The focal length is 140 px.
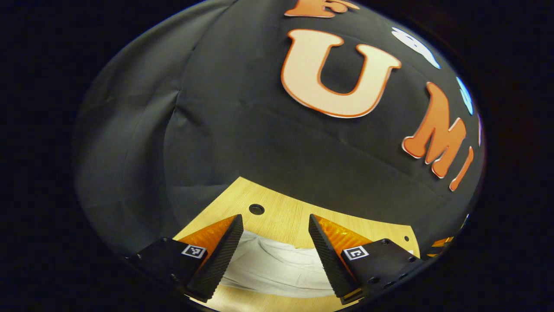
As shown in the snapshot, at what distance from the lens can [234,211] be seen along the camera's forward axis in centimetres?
42.3

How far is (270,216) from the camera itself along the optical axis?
1.475 ft

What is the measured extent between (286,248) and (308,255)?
7.4 cm

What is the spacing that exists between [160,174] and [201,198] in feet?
0.728

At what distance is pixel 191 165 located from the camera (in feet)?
1.587

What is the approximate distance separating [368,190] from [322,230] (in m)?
0.356

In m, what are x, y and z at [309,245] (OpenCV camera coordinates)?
(0.101, 0.315, 0.348)

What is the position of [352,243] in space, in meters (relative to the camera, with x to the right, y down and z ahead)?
(0.060, 0.077, 0.078)

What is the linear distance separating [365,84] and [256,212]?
53.5 cm

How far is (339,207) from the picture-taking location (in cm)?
46.1

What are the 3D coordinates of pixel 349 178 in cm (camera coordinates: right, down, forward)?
(21.3, 6.8, 36.9)

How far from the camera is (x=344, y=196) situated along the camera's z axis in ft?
1.361

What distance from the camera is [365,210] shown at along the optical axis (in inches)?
16.01

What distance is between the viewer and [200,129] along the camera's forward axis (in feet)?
1.347

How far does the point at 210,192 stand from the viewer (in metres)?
0.545

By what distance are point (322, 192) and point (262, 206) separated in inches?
8.80

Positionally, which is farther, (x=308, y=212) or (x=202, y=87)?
(x=308, y=212)

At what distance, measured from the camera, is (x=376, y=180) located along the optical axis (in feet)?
1.082

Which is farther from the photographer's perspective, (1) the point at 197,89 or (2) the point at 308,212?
(2) the point at 308,212

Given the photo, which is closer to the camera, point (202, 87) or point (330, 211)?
point (202, 87)

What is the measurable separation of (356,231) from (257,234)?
14.49 inches
